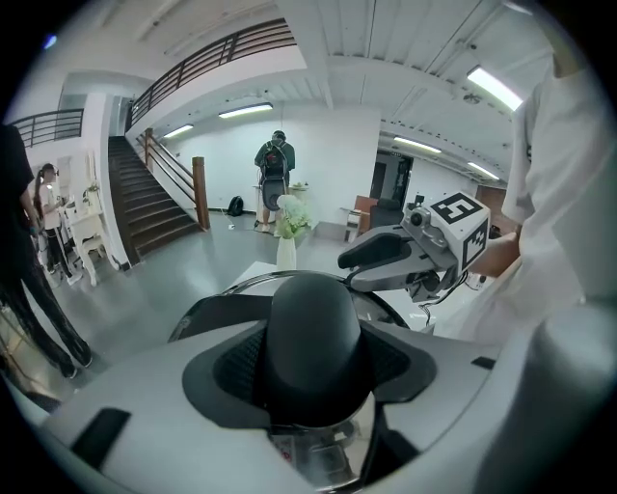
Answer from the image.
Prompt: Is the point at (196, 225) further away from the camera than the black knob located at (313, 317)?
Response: yes

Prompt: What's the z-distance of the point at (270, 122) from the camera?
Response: Its depth is about 2.46m.

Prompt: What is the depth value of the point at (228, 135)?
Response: That's 2.67m.

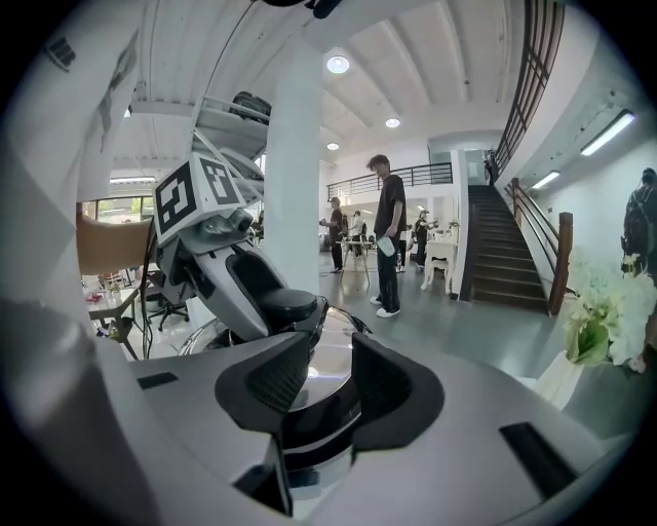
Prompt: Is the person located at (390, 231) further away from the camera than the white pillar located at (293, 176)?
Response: yes

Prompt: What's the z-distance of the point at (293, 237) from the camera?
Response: Its depth is about 0.81m.

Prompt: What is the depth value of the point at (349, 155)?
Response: That's 6.52m.

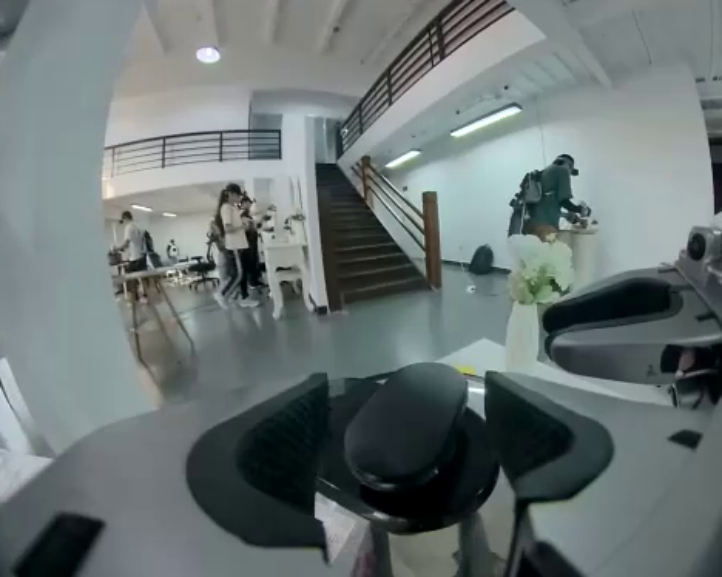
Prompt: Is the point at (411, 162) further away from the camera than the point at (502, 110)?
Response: yes

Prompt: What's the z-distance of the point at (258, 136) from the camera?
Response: Its depth is about 5.29m.

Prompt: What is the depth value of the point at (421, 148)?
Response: That's 4.28m.

